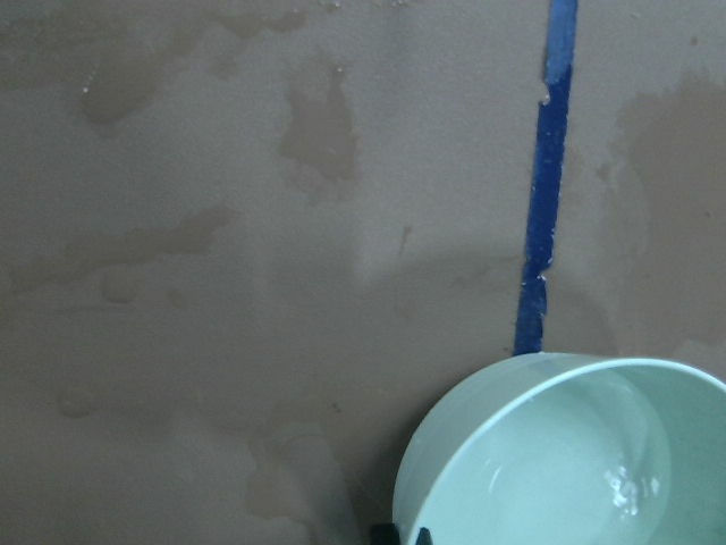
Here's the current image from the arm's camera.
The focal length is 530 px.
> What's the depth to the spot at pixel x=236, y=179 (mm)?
About 155 mm.
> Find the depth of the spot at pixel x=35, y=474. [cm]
About 16.0 cm.
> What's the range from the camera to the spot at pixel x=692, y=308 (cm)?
About 19.3 cm.
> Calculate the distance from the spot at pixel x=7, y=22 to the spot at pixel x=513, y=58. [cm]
About 14.2 cm.
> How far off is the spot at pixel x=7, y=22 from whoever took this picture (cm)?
About 13.6 cm.
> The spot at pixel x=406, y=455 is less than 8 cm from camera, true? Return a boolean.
False
